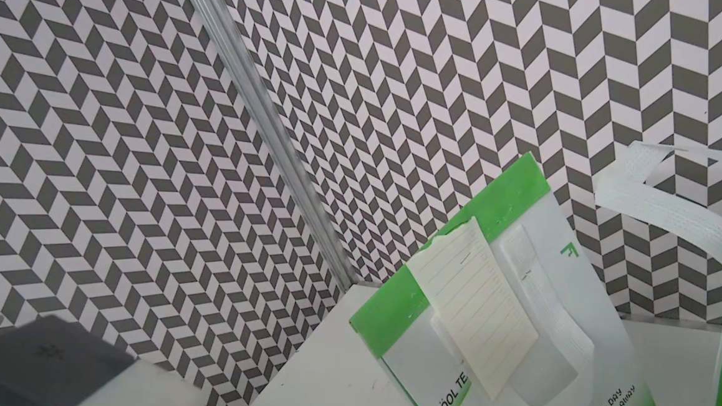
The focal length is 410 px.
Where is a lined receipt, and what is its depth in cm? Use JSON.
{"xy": [456, 270], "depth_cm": 29.3}
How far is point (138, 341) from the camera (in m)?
0.576
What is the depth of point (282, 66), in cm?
60.9
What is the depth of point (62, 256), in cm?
50.9
